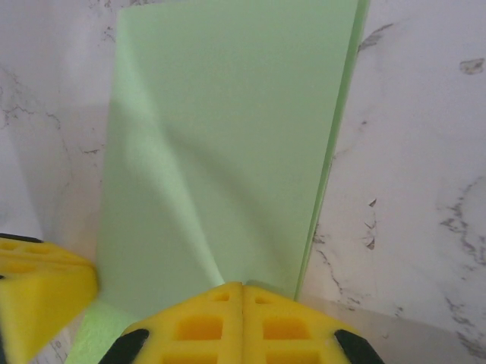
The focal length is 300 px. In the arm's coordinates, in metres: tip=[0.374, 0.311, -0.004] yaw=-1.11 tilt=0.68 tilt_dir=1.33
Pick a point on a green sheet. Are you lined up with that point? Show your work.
Green sheet: pixel (230, 87)
Going straight down, the gripper lands at: (244, 299)
Error right in the image: about 0.001 m
Error up in the image: about 0.063 m
Image right, in the arm's axes = (cos(yaw), sin(yaw)) = (cos(-1.11), sin(-1.11)) = (0.445, -0.896)
Image up, in the arm's axes = (-sin(yaw), cos(yaw)) = (0.896, 0.445)
Move = error right * image right + error up * image up = 0.001 * (0.445, -0.896) + 0.063 * (0.896, 0.445) = (0.057, 0.027) m
New position = tip + move = (0.374, 0.311) + (0.057, 0.027) = (0.431, 0.338) m
Distance to move = sqrt(0.057^2 + 0.027^2) = 0.063 m
Lined up (within 0.02 m)? 0.063 >= 0.02, so no
